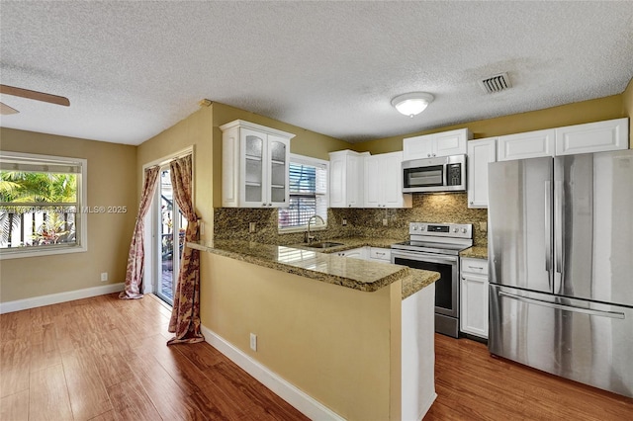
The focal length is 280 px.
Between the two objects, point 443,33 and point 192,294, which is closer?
point 443,33

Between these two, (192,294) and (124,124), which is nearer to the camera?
(192,294)

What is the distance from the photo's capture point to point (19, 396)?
2146mm

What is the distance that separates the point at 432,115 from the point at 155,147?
3890 millimetres

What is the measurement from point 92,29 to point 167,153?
2256mm

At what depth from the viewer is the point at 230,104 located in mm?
3000

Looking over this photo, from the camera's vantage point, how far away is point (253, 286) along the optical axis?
239 cm

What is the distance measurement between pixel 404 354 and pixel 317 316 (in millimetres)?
566

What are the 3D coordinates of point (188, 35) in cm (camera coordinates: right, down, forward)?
(-81, -111, 180)

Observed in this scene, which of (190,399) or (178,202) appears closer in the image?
(190,399)

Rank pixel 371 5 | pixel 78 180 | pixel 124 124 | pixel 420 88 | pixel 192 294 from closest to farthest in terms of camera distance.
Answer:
pixel 371 5 < pixel 420 88 < pixel 192 294 < pixel 124 124 < pixel 78 180

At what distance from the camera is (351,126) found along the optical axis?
388 centimetres

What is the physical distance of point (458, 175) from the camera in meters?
3.39

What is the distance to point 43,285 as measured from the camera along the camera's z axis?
4137 mm

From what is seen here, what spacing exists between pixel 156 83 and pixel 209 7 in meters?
1.23

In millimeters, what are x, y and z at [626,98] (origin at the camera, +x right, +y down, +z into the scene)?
(2858, -1035, 2609)

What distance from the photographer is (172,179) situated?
3.53 meters

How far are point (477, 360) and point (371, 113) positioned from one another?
2.76 meters

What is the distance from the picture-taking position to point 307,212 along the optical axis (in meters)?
4.22

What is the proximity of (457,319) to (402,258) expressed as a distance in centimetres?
88

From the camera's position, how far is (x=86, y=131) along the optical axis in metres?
4.05

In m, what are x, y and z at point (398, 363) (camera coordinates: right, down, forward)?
(0.46, 0.85, 1.58)

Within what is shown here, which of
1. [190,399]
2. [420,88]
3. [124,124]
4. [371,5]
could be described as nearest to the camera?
[371,5]
